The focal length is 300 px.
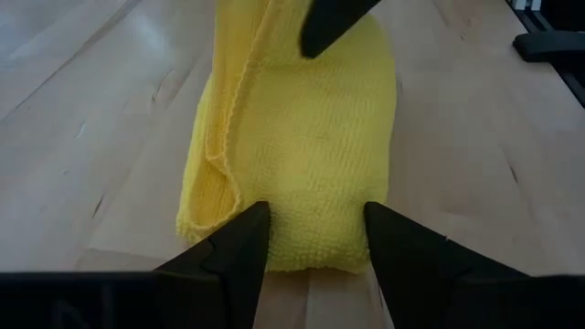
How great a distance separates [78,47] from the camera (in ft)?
0.72

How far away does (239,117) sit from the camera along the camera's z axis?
111 millimetres

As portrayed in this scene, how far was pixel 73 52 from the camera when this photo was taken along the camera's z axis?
21.4 cm

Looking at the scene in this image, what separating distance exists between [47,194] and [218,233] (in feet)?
0.37

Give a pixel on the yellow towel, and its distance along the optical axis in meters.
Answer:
(302,137), 0.112 meters

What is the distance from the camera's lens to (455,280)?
0.188 ft

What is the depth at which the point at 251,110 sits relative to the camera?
11.3 cm

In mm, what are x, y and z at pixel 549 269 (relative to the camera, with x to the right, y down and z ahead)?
(99, 39, 113)

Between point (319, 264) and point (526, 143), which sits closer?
point (319, 264)

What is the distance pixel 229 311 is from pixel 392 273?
4.6 centimetres

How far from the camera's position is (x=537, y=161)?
0.15 meters

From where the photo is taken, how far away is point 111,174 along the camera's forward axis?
0.471 ft

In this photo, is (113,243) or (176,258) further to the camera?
(113,243)

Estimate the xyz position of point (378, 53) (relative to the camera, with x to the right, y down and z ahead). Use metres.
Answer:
(0.036, -0.049, 0.126)

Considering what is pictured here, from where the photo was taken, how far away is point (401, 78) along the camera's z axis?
191mm

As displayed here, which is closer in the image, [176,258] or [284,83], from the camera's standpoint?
[176,258]

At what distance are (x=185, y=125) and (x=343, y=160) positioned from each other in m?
0.10

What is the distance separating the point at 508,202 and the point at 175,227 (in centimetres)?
14.8
